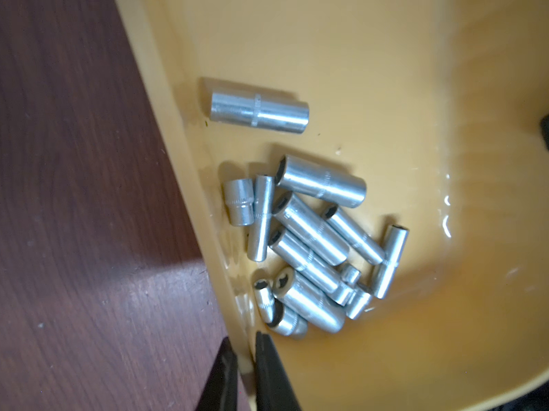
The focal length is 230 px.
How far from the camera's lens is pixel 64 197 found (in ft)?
0.332

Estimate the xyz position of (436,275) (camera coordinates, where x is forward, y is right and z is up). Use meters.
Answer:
(0.185, 0.119, -0.049)

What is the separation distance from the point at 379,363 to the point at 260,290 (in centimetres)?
8.3

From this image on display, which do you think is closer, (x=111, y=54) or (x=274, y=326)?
(x=111, y=54)

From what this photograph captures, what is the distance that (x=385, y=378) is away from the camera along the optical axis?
14.0 centimetres

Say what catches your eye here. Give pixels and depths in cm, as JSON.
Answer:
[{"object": "yellow storage box", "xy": [370, 53], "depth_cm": 13.9}, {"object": "brown table", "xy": [31, 178], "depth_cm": 9.5}]

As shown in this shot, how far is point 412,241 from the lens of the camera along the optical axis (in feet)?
0.582

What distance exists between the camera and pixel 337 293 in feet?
0.518

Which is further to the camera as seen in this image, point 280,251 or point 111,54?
point 280,251

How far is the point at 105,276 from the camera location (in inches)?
4.56

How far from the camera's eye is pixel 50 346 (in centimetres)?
11.2

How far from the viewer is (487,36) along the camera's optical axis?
13.8 centimetres

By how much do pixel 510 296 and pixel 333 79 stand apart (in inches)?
6.44

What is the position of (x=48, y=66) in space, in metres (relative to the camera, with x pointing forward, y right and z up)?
(0.090, -0.098, 0.056)

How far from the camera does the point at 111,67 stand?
98mm

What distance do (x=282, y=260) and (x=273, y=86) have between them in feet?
0.319

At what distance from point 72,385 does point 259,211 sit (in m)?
0.145
